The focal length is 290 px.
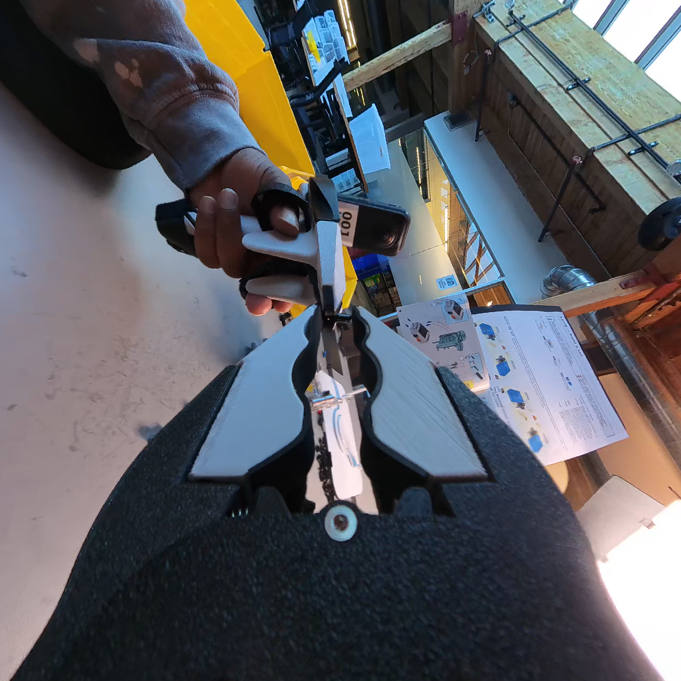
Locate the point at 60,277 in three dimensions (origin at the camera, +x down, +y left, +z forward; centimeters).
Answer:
(-3.8, 17.0, 17.3)

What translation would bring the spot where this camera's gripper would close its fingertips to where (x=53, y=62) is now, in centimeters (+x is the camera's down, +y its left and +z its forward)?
(-17.3, 19.3, 4.0)

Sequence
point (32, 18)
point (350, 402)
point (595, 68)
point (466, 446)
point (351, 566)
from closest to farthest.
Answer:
point (351, 566)
point (466, 446)
point (32, 18)
point (350, 402)
point (595, 68)

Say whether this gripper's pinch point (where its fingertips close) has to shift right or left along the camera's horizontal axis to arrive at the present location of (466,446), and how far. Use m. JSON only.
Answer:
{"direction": "right", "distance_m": 0.031}

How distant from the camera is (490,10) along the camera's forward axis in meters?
3.984

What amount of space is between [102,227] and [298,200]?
15.1 cm

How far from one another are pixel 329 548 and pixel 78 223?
255mm

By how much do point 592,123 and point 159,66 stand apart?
14.745 ft

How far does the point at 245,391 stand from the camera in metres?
0.086

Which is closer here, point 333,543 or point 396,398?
point 333,543

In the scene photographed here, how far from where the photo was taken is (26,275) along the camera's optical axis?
0.517 ft

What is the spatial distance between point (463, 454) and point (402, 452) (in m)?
0.014

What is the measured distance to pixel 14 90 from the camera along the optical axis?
6.99 inches

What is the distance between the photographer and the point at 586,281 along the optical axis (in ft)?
9.390

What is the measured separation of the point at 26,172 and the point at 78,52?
99 mm

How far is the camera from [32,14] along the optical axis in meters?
0.184

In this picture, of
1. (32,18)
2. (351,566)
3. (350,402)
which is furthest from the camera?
(350,402)

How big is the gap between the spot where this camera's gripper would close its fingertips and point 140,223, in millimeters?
214

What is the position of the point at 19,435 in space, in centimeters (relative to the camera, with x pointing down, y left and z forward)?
(4.5, 15.2, 13.5)

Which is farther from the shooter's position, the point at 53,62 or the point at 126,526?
the point at 53,62

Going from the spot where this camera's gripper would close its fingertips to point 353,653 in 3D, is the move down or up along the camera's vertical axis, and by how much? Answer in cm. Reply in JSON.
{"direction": "down", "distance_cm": 5.6}

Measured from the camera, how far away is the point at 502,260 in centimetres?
408.3

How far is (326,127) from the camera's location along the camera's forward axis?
313.5 cm

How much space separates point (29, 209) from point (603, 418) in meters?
0.828

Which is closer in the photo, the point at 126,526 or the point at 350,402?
the point at 126,526

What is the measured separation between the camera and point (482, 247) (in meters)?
4.507

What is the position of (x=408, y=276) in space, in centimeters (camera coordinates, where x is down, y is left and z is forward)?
(-111.3, -118.7, 496.7)
